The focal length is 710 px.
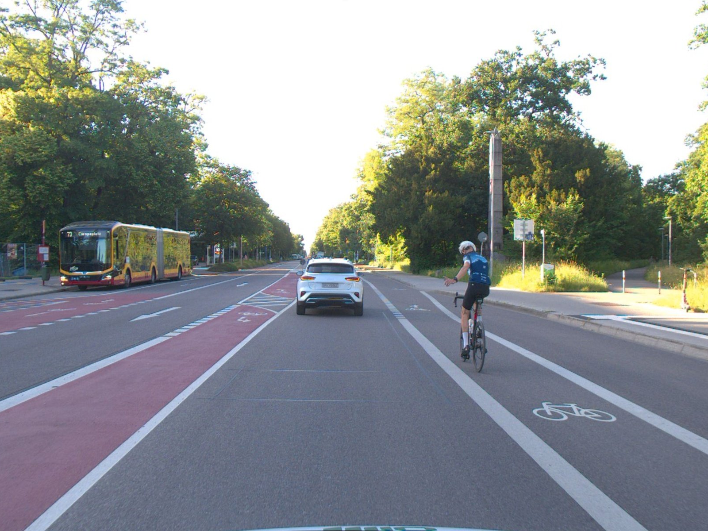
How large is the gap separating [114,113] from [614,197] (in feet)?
133

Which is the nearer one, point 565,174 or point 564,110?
point 565,174

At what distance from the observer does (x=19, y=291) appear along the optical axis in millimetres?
32815

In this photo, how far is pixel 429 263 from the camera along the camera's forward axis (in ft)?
207

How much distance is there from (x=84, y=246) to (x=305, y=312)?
17.8 meters

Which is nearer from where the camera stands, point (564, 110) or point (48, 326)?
point (48, 326)

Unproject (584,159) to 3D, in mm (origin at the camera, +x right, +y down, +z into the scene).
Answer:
(19355, -8540, 60344)

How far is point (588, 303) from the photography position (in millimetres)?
24903

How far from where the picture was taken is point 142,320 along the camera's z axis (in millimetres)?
17726

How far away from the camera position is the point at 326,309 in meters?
18.2

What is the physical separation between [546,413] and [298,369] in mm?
3756

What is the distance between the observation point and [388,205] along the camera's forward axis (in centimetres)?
6247

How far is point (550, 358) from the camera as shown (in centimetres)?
1154

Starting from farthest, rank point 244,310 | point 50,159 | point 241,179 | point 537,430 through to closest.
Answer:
1. point 241,179
2. point 50,159
3. point 244,310
4. point 537,430

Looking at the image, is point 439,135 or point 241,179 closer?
point 439,135

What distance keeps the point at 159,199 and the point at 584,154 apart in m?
35.0

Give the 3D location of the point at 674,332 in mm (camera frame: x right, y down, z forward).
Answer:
(6536, 1298, 14694)

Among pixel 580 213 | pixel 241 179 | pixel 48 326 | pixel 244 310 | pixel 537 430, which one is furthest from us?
pixel 241 179

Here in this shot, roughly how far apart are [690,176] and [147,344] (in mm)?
48037

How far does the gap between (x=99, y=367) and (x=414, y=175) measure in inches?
2229

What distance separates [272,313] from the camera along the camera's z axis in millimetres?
20035

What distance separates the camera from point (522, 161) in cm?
6144

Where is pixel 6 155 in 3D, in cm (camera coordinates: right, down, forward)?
(-2279, -686, 4650)
